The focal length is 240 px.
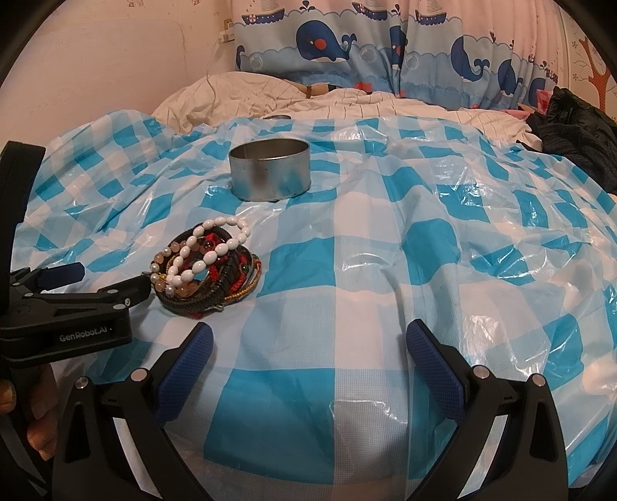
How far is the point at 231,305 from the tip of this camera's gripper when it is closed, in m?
0.061

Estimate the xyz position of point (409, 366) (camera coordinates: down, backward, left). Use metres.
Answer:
(0.053, -0.101, -0.049)

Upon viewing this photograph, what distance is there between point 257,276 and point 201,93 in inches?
35.61

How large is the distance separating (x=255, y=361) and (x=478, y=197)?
0.273 m

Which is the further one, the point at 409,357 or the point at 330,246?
the point at 330,246

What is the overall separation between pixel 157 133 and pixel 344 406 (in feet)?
2.192

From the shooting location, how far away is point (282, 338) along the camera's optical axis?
0.122 metres

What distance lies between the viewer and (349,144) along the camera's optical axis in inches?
15.91

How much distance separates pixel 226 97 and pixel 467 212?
0.953m

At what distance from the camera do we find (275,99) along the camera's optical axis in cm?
84.8

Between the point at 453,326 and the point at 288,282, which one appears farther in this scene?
the point at 288,282

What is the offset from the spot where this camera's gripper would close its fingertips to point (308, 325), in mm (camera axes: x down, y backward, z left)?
(0, 4, 2)

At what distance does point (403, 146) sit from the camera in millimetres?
321

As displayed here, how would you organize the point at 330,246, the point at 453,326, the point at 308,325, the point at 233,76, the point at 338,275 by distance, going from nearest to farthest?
1. the point at 453,326
2. the point at 308,325
3. the point at 338,275
4. the point at 330,246
5. the point at 233,76

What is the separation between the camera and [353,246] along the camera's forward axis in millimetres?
179

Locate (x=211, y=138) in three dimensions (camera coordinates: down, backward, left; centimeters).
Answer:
(-26.5, -44.1, 21.7)

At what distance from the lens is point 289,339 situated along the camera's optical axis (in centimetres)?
12.0

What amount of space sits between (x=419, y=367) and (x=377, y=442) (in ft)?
0.128

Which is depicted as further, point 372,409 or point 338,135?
point 338,135

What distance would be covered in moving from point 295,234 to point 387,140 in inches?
12.93

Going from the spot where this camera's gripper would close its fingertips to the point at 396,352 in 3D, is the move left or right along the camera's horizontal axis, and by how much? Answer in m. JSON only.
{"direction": "right", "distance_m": 0.043}

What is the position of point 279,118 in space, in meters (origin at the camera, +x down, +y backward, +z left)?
(-0.450, -0.663, 0.098)

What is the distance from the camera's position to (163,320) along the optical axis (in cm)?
13.8

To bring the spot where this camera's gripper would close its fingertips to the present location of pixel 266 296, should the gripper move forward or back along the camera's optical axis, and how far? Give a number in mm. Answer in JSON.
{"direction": "forward", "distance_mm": 27}

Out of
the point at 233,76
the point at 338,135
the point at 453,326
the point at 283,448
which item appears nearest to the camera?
the point at 283,448

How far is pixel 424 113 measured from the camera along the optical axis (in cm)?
60.9

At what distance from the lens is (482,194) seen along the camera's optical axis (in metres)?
0.215
